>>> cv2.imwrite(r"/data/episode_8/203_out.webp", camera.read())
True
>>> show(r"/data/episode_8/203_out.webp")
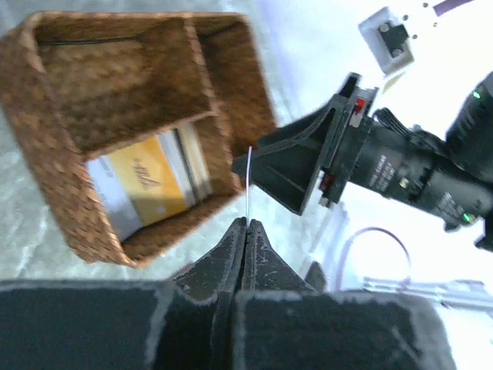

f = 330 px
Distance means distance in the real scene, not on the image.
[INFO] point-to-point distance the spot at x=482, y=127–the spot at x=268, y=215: 0.374 m
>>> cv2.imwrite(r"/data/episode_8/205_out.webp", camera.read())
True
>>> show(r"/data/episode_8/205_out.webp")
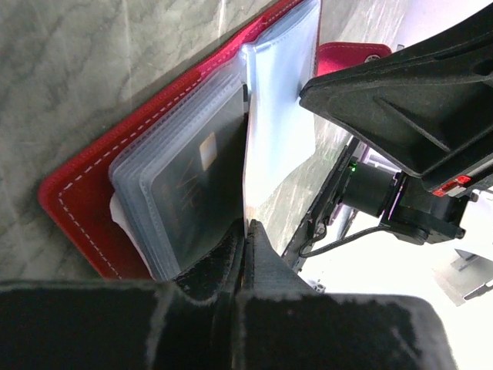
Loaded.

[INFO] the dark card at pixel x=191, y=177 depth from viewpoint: 0.106 m
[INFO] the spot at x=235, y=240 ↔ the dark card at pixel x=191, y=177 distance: 0.026 m
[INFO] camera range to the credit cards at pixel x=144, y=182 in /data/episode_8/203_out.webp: 0.343 m
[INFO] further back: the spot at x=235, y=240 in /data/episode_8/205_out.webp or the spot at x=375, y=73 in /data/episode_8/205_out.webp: The spot at x=375, y=73 in /data/episode_8/205_out.webp
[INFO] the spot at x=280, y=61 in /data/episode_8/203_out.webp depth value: 0.626 m
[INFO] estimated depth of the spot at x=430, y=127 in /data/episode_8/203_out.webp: 0.582 m
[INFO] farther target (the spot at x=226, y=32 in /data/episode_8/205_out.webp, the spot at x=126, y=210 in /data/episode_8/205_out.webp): The spot at x=226, y=32 in /data/episode_8/205_out.webp
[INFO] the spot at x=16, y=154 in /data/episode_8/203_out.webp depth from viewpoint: 0.272 m
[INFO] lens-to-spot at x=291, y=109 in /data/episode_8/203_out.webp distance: 0.645 m
